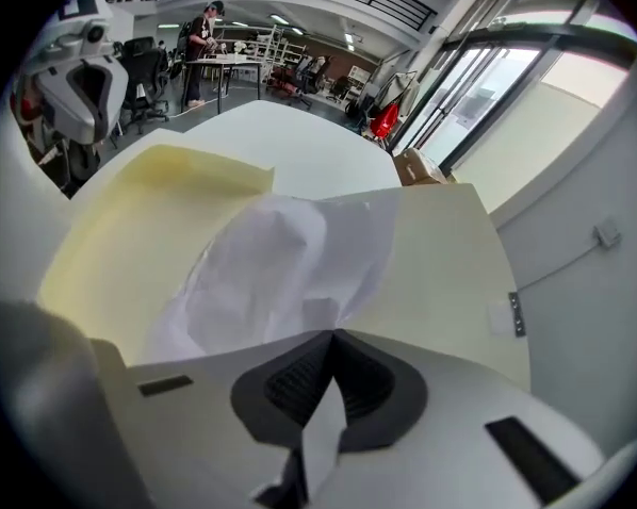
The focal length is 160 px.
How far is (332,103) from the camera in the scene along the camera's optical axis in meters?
3.496

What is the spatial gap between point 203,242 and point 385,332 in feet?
0.711

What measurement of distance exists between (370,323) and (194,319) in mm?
172

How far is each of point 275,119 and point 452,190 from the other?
0.511m

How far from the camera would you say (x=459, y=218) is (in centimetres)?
12.9

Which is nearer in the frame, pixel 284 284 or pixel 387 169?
pixel 284 284

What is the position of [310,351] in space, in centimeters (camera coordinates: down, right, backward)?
(5.2, -0.5, -7.9)

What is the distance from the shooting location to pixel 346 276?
14.1cm

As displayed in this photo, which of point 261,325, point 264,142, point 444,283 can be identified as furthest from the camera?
point 264,142

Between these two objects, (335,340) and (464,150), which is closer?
(335,340)

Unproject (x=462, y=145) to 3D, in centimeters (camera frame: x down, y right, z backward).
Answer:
(-100.2, 131.0, -95.8)

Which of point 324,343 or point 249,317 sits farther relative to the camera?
point 249,317

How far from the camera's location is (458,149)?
100.5 centimetres

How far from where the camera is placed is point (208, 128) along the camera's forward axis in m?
0.288

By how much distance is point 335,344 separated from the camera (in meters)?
0.097

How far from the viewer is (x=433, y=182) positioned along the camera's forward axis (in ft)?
2.886

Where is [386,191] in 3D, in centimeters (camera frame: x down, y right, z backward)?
(-7.6, 8.1, -17.4)

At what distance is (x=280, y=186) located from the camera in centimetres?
26.8

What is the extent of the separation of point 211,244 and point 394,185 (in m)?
0.478

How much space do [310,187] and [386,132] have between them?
306.9cm

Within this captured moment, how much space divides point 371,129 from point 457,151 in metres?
1.861

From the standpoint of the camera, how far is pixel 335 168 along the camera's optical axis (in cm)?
35.5

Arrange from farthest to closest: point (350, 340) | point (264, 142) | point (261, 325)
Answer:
point (264, 142)
point (261, 325)
point (350, 340)
